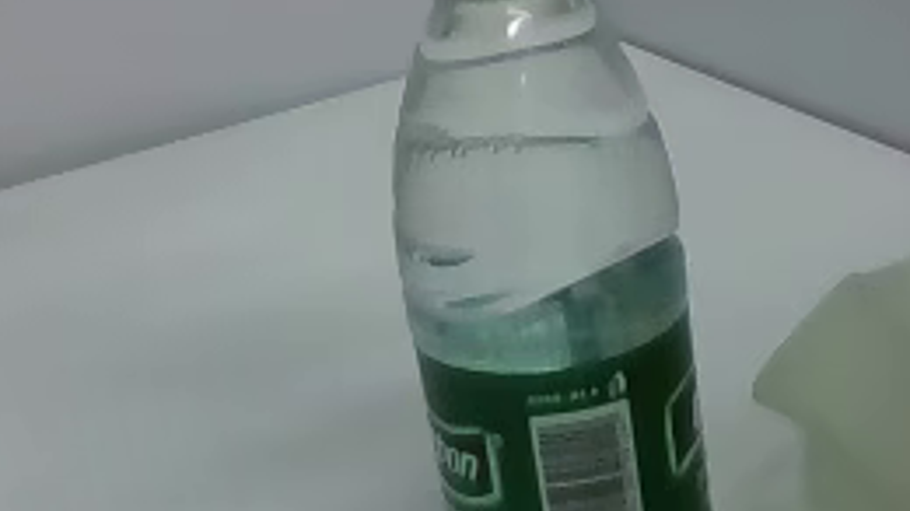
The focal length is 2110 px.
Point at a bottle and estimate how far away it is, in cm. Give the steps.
Pixel: (547, 292)
Opposite edges: (405, 282), (679, 247)
Size in pixels = √((679 - 405)² + (282 - 247)²) = 276 px
True size ≈ 5.7 cm
Depth = focal length × true size / size in pixels = 2110 × 5.7 / 276 = 43.6 cm
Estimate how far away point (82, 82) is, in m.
0.850
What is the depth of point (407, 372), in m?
0.635
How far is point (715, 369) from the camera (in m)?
0.609
